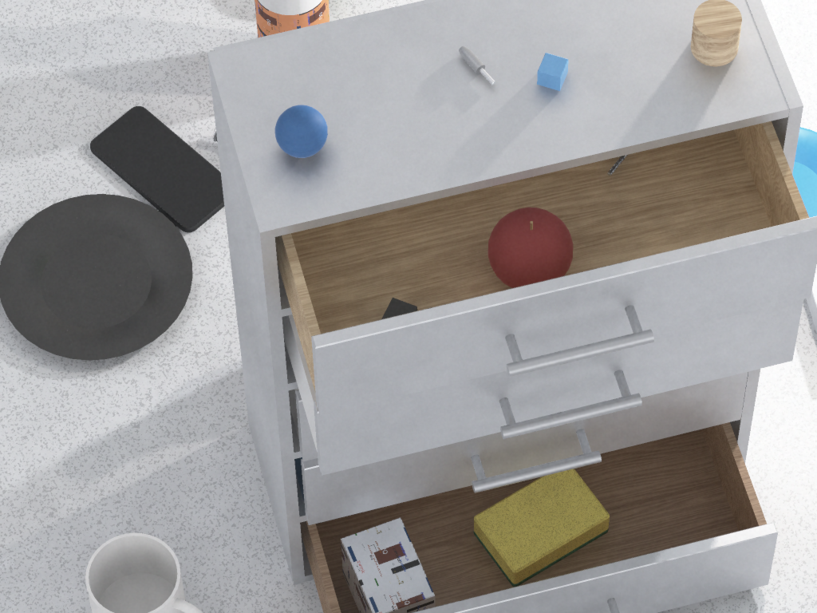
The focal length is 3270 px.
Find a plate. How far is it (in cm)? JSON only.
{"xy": [95, 277], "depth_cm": 335.4}
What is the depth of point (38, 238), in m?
3.371
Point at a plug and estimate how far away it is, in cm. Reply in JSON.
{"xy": [475, 63], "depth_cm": 269.6}
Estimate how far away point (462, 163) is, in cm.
265.7
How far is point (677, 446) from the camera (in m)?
3.234
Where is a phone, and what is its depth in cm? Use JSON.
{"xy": [161, 168], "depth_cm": 341.6}
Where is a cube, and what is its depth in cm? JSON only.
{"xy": [552, 72], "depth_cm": 267.8}
